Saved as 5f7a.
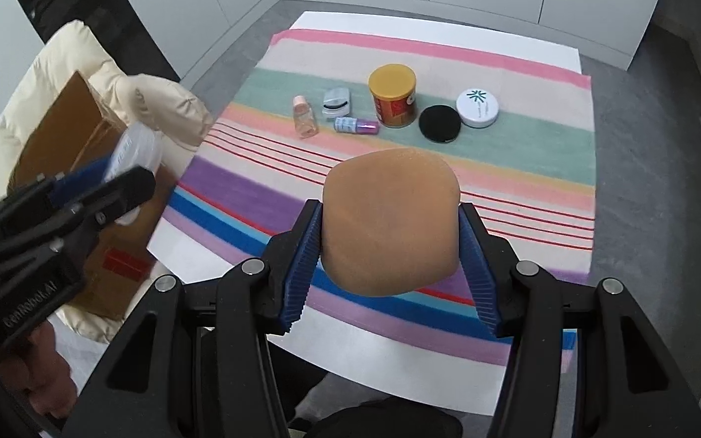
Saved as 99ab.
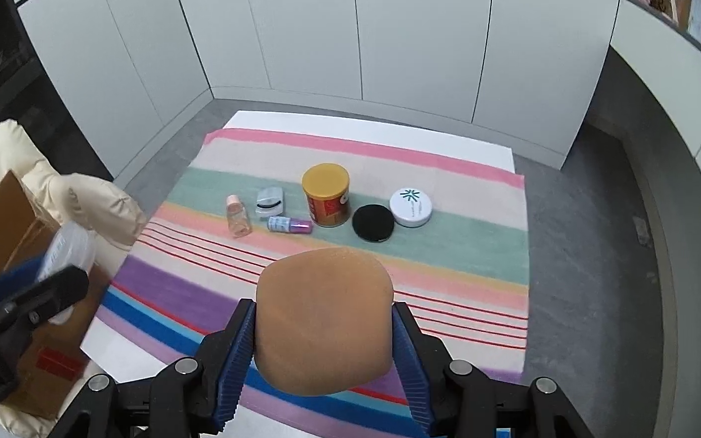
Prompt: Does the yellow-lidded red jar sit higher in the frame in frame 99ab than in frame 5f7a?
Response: no

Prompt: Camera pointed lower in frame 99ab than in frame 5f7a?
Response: no

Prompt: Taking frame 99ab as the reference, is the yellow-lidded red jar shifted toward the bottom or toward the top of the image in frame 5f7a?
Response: toward the top

